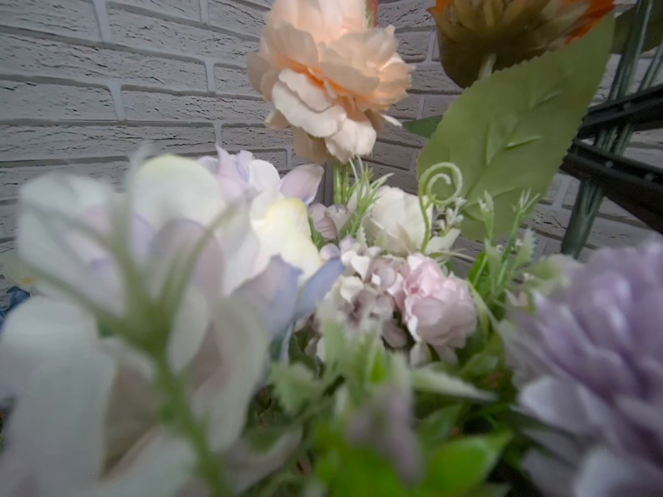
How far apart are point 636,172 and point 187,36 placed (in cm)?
57.6

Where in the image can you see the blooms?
(360,292)

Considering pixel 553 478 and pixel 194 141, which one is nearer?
pixel 553 478

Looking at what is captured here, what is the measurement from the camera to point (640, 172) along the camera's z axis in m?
0.123

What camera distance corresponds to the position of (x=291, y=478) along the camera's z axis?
5.4 cm

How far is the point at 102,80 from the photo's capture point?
41.6 centimetres

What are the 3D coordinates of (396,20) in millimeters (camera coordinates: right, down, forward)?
(123, -398, 529)

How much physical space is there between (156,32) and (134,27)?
27mm

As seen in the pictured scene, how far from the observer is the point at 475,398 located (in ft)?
0.228

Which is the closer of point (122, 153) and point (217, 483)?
point (217, 483)

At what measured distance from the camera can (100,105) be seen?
42.3cm

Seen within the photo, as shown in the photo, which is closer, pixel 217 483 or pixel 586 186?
pixel 217 483

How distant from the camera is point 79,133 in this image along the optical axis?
0.418 metres

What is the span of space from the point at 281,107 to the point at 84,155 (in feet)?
1.442

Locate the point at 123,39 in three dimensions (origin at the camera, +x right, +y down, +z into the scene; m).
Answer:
(-0.294, -0.277, 0.417)

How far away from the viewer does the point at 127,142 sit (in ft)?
1.501

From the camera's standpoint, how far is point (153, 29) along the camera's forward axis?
0.434 m

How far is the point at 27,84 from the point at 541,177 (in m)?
0.564
